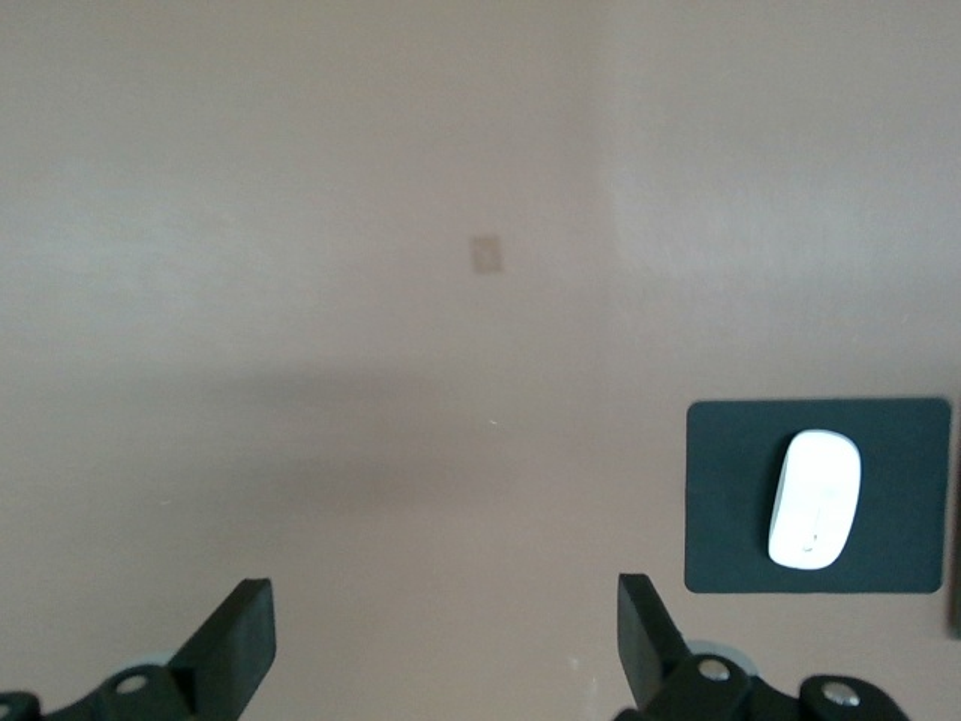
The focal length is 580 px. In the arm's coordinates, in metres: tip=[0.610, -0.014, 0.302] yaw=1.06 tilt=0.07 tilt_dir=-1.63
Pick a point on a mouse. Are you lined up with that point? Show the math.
Mouse: pixel (819, 487)
Spot straight below the gripper: (497, 398)
Gap right in the image ~ 0.250 m
Gap up in the image ~ -0.070 m
Image right, in the arm's axes = (cos(yaw), sin(yaw)) = (cos(1.06), sin(1.06)) = (0.489, 0.872)
Image up, in the arm's axes = (-sin(yaw), cos(yaw)) = (-0.872, 0.489)
Move = gap right * image right + gap up * image up = 0.250 * (0.489, 0.872) + (-0.070) * (-0.872, 0.489) = (0.183, 0.184) m
Goal = tip + move = (0.610, -0.014) + (0.183, 0.184) = (0.793, 0.170) m
Distance to move = sqrt(0.183**2 + 0.184**2) = 0.260 m
Lined up (within 0.02 m)? 0.260 >= 0.02, so no
